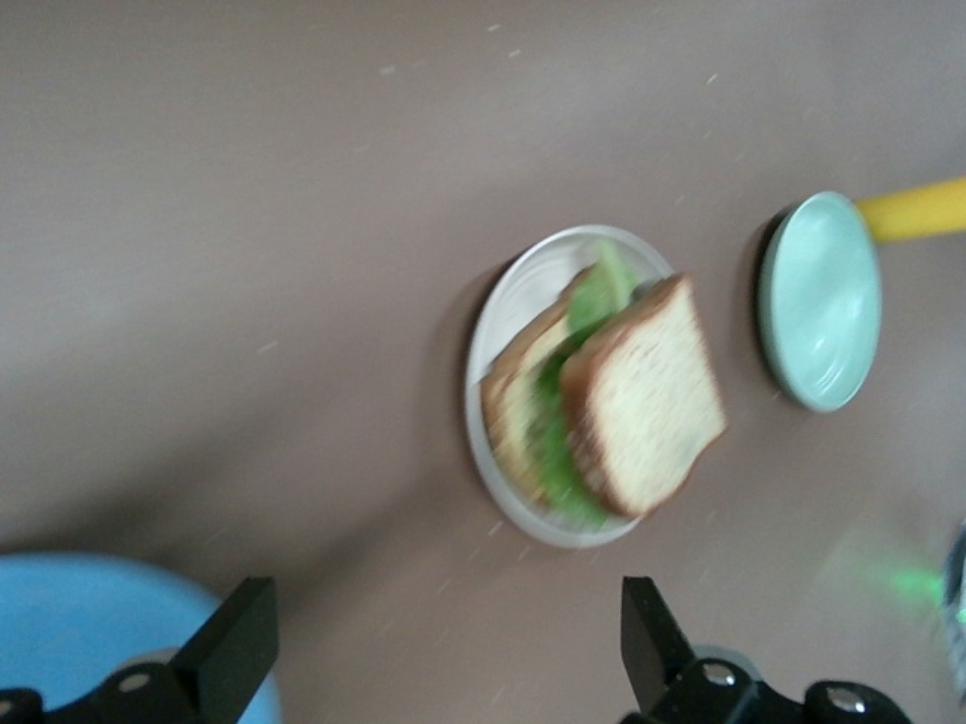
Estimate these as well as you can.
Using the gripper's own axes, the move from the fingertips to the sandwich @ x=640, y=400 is 9.5cm to the right, 3.0cm up and 16.5cm forward.
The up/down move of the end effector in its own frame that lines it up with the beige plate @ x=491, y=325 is 7.2cm up.
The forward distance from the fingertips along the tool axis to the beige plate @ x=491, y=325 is 18.3cm.
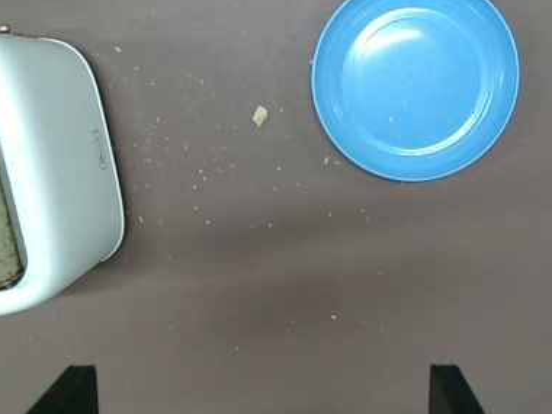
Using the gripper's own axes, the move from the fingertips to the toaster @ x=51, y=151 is 18.8cm to the left, 4.7cm up and 28.5cm forward.
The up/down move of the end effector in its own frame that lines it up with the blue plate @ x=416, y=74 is 11.6cm up.
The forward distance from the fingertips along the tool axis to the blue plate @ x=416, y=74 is 40.0cm.
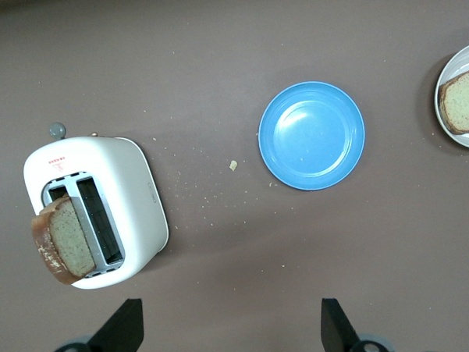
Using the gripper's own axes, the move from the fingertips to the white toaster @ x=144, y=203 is 16.7cm to the left, 1.2cm up and 33.5cm forward.
